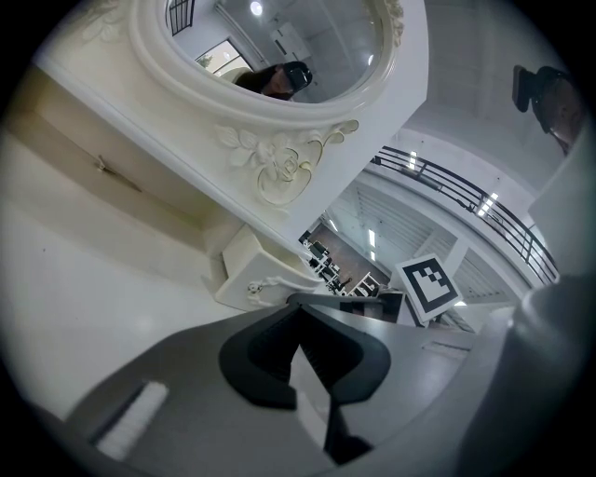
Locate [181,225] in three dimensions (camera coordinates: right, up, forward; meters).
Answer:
(-0.172, 0.017, 0.174)

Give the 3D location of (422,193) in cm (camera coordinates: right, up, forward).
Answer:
(198.8, 70.6, 174.5)

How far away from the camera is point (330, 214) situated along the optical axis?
15.456ft

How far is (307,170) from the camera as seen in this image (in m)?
0.305

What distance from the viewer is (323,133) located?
26.9 centimetres

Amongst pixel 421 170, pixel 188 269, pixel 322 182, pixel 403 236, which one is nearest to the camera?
pixel 188 269

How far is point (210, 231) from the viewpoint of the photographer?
19.5cm

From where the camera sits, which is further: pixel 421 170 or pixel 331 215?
pixel 331 215

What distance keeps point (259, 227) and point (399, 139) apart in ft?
17.336

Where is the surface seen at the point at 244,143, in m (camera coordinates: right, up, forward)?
(-0.089, 0.161, 0.204)

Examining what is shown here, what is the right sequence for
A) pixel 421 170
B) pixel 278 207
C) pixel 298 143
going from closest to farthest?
1. pixel 298 143
2. pixel 278 207
3. pixel 421 170

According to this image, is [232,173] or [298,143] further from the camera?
[298,143]

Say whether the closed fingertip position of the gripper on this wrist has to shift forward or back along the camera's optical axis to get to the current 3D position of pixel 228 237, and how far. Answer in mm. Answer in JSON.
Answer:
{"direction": "forward", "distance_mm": 68}

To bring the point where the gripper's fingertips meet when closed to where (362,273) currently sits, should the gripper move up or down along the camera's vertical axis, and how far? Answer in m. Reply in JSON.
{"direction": "down", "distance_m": 1.183}

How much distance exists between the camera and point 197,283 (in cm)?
12.9

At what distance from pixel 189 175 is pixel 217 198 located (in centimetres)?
3.3

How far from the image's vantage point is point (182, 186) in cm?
17.9

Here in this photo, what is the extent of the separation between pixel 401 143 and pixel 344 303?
5.302 metres

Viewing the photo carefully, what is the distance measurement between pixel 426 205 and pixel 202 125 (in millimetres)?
2711

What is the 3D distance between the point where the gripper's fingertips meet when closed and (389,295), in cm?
8.8

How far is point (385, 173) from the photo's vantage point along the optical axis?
2.187m

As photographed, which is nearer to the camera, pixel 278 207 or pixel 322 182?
pixel 278 207

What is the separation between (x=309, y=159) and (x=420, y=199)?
249.9 centimetres

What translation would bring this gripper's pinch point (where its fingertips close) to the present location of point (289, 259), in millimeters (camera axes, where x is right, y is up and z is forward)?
(-22, 14, 144)

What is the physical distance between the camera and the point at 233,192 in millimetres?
244

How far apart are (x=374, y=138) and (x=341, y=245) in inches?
194.78

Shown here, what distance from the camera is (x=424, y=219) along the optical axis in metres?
1.813
